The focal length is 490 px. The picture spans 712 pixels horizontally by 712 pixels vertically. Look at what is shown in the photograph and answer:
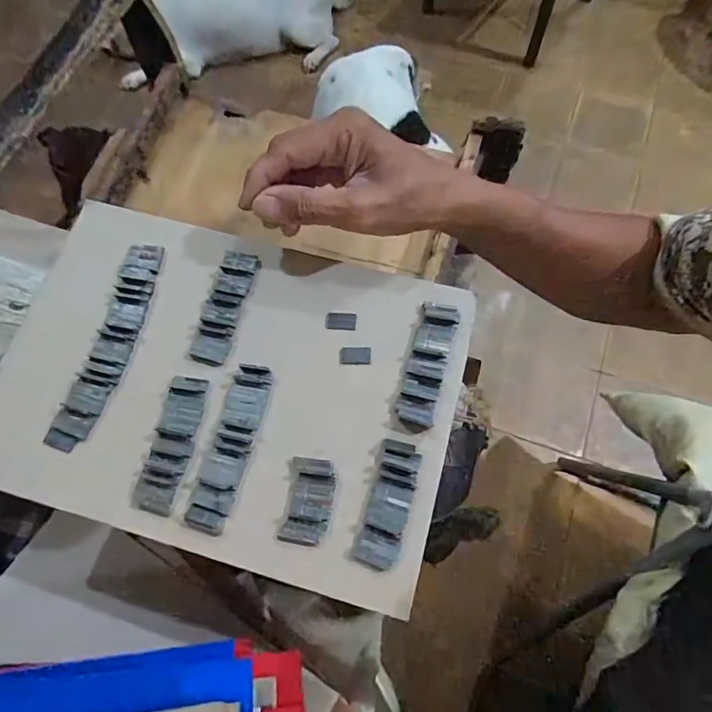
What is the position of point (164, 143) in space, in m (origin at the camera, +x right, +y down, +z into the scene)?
(-0.359, -0.398, 0.924)

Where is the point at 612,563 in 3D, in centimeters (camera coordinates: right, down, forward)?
(47.8, 38.7, 91.8)

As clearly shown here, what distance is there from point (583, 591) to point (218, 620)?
2.554ft

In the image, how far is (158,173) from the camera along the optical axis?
0.912 m

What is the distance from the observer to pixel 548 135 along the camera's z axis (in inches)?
50.12

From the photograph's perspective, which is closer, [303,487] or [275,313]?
[303,487]

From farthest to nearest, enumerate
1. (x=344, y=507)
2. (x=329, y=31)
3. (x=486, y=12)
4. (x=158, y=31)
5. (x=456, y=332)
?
1. (x=486, y=12)
2. (x=329, y=31)
3. (x=158, y=31)
4. (x=456, y=332)
5. (x=344, y=507)

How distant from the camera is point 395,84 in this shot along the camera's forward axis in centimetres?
108.3

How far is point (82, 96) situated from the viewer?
121.1cm

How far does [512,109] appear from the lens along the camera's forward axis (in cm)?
145.2

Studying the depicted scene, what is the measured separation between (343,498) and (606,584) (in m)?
0.838

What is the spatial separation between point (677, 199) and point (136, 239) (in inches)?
58.37

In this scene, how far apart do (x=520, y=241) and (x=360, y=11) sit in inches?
54.54

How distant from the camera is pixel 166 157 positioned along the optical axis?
91.9 cm

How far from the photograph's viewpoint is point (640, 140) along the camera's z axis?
127.8 cm

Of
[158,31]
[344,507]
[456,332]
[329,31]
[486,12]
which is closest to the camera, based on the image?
[344,507]

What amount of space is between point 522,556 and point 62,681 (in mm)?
844

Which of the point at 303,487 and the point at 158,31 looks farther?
the point at 158,31

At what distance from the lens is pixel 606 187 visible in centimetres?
135.9

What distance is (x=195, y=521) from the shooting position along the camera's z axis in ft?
0.949

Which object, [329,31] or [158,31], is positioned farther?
[329,31]

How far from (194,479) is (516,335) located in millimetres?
929

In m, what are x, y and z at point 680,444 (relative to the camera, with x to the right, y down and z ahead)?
(0.365, 0.099, 0.555)
